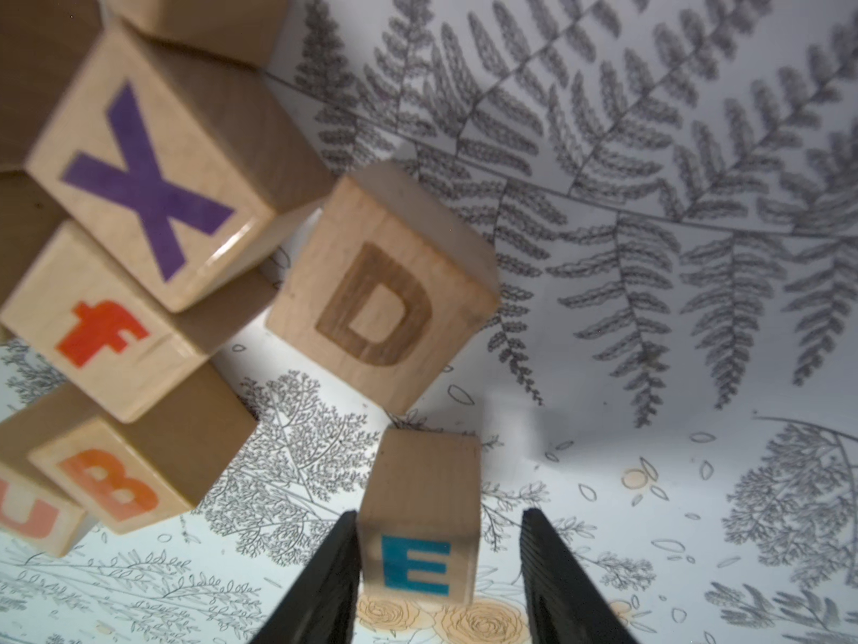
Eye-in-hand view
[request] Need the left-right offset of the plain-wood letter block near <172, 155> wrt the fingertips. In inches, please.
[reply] 1.5 inches left
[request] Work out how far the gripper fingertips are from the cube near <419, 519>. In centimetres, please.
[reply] roughly 1.5 centimetres
